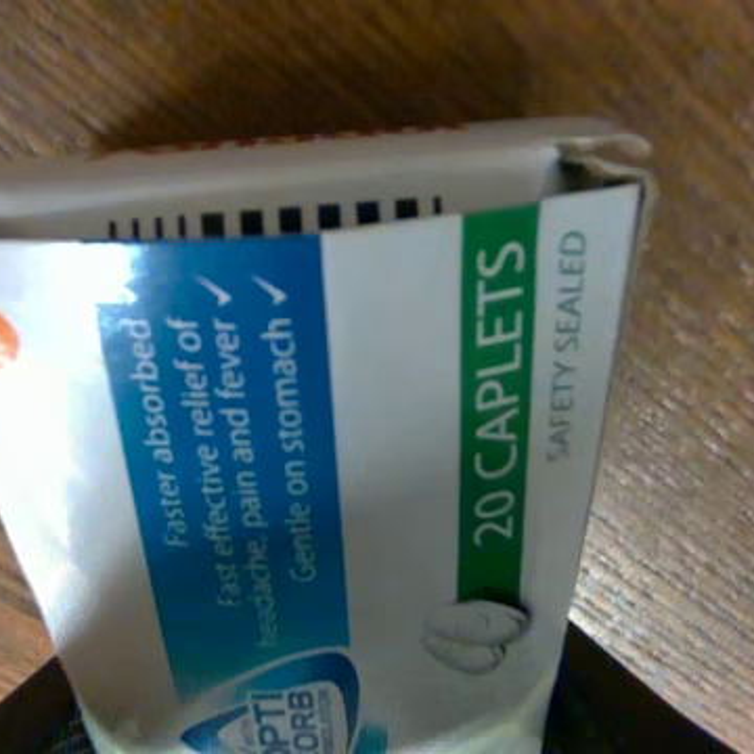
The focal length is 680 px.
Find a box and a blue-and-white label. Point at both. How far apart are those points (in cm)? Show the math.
Box: pixel (273, 331), depth ≈ 4.8 cm
Blue-and-white label: pixel (216, 357), depth ≈ 4.9 cm
Difference in the image plane ≈ 0.4 cm
Depth difference = 4.9 - 4.8 = 0.1 cm
Distance = √(difference in the image plane² + depth difference²) = √(0.4² + 0.1²) = 0.4 cm
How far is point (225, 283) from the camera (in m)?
0.05
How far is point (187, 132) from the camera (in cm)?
6.8
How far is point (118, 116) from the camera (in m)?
0.07
